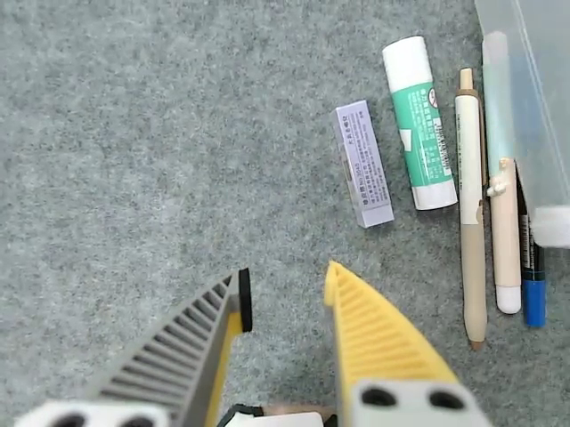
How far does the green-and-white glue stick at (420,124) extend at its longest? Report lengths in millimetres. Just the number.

80

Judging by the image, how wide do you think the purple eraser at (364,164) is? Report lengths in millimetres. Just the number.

17

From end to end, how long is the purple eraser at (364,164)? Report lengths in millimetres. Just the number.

58

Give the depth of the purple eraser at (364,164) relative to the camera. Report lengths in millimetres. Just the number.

191

